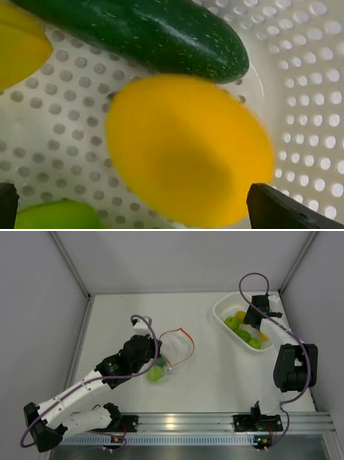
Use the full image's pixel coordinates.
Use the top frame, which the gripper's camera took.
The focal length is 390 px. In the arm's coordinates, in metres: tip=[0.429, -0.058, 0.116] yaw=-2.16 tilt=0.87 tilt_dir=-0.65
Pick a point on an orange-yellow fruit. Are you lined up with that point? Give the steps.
Orange-yellow fruit: at (187, 149)
Where the gripper would land if it went straight down: (126, 178)
Error right in the picture ≈ 0.027 m
Error up in the picture ≈ 0.015 m
Picture right, in the arm's axes = (cos(yaw), sin(yaw)) = (cos(-2.16), sin(-2.16)) = (-0.556, -0.831)
Picture up, in the arm's axes = (-sin(yaw), cos(yaw)) = (0.831, -0.556)
Move = error right · picture right + error up · picture up = 0.027 · (-0.556, -0.831) + 0.015 · (0.831, -0.556) = (-0.003, -0.031) m
Target = tip + move = (0.429, -0.058) + (-0.003, -0.031) = (0.426, -0.089) m
Distance to move = √((-0.003)² + (-0.031)²) = 0.031 m
Lined up (within 0.02 m)? 0.031 ≥ 0.02, so no
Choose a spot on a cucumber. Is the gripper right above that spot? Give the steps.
Cucumber: at (102, 0)
Where the gripper would land if it went straight down: (126, 178)
Error right in the picture ≈ -0.012 m
Error up in the picture ≈ 0.087 m
Picture right, in the arm's axes = (cos(yaw), sin(yaw)) = (cos(-2.16), sin(-2.16)) = (-0.556, -0.831)
Picture up, in the arm's axes = (-sin(yaw), cos(yaw)) = (0.831, -0.556)
Move = error right · picture right + error up · picture up = -0.012 · (-0.556, -0.831) + 0.087 · (0.831, -0.556) = (0.079, -0.038) m
Target = tip + move = (0.429, -0.058) + (0.079, -0.038) = (0.508, -0.096) m
Distance to move = √(0.079² + (-0.038)²) = 0.088 m
Lined up (within 0.02 m)? 0.088 ≥ 0.02, so no
